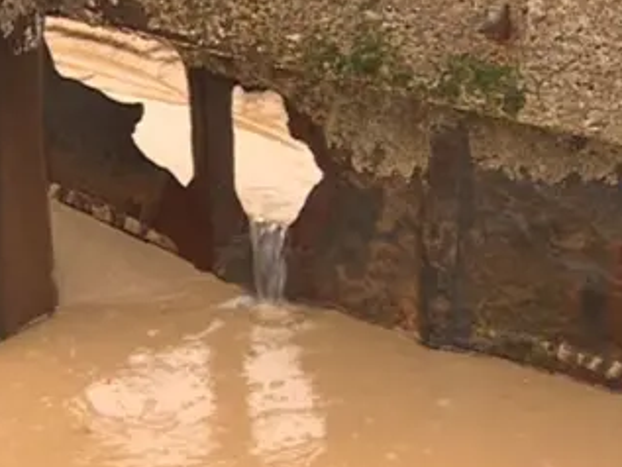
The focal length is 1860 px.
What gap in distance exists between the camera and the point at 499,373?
380 centimetres

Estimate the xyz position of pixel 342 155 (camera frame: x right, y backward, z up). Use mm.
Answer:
(65, -3861, 160)

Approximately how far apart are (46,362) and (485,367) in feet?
2.99

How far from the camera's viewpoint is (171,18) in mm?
3639

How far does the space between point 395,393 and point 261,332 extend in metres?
0.39

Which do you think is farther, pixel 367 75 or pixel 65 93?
pixel 65 93

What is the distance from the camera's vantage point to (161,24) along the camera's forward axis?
3.66m

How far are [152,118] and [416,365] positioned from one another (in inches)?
64.7

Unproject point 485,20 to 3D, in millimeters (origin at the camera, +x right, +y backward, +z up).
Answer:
(304, -3265, 372)

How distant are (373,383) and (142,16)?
2.87 feet

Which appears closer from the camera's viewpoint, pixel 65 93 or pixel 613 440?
pixel 613 440

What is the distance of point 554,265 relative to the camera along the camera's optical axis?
3667mm

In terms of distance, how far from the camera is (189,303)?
13.5 ft

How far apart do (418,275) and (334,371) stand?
0.26 meters

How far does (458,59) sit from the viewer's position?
3.36 m

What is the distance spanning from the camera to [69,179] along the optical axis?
14.4 feet

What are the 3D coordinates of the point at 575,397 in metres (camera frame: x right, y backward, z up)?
(0.52, -3.72, -0.32)

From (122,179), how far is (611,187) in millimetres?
1270

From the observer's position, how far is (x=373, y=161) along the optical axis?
382 centimetres

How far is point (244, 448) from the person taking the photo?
3620 mm
